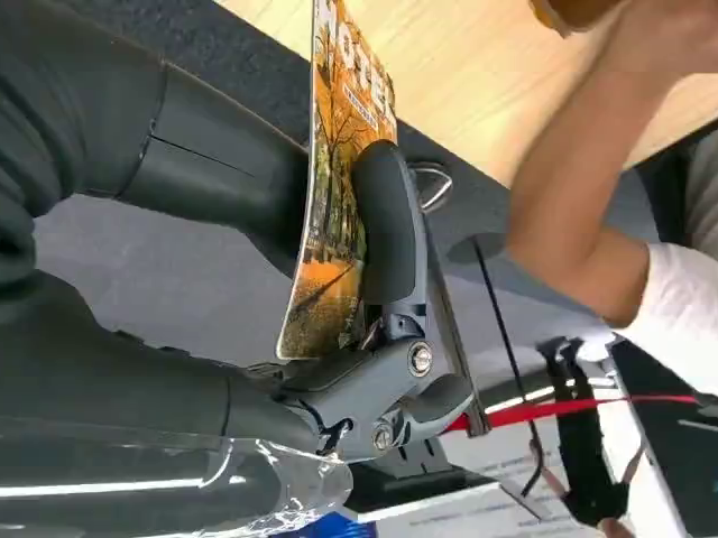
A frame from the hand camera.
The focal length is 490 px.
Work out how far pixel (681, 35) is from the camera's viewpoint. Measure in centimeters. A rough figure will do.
32
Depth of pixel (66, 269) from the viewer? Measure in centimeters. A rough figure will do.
187
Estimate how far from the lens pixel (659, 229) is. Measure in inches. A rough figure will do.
29
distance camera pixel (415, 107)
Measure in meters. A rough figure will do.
0.40
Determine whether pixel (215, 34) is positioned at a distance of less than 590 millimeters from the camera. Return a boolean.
false
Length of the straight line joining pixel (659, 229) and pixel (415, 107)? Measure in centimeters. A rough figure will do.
53
